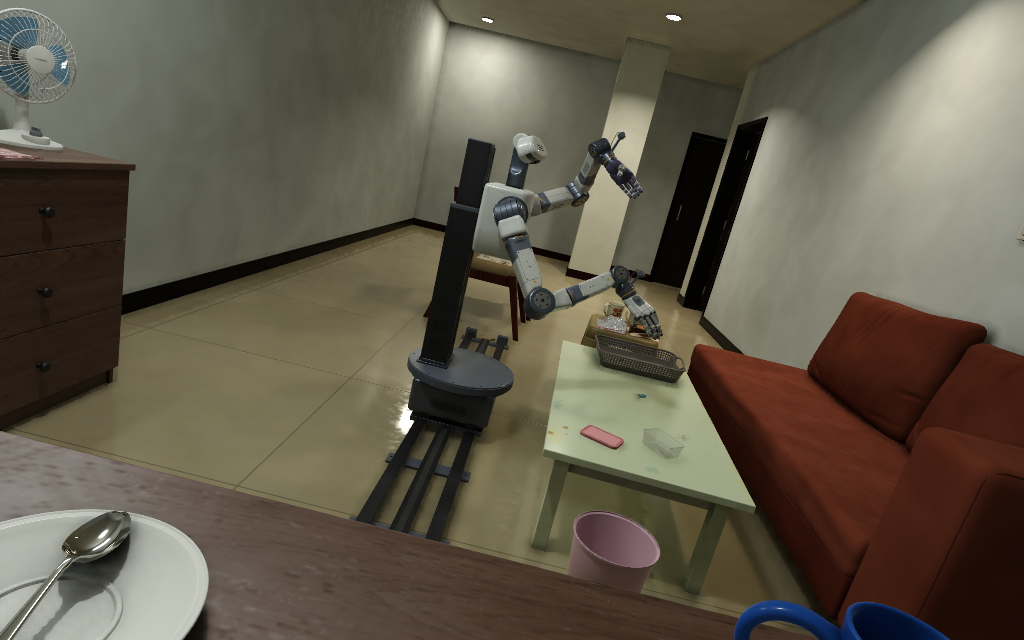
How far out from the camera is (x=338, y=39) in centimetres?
445.4

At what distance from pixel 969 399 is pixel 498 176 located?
22.040ft

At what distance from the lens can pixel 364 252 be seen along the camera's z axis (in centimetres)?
560.2

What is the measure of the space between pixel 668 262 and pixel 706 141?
1.694 meters

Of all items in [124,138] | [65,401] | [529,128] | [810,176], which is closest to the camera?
[65,401]

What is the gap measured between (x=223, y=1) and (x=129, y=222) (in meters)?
1.266

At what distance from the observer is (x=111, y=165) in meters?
1.867

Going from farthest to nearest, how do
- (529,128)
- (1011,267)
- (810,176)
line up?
(529,128) > (810,176) > (1011,267)

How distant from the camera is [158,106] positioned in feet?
8.896

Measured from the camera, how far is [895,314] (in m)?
2.653

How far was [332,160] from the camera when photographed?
4907 mm

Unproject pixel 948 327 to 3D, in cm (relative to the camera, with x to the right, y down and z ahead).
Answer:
(175.3, 3.0, 231.4)

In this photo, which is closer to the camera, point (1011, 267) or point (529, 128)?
point (1011, 267)

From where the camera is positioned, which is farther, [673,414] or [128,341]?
[128,341]

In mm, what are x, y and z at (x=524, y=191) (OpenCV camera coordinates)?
(46, -474, 2127)

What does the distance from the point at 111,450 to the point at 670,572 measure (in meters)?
1.784

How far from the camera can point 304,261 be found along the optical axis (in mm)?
4690

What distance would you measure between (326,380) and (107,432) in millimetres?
890

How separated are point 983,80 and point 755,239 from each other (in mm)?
2409

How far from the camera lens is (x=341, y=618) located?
1.135 feet

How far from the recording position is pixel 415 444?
2214 millimetres

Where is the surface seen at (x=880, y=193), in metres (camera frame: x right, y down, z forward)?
(2.088, -0.717, 3.265)

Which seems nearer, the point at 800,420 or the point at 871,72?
the point at 800,420
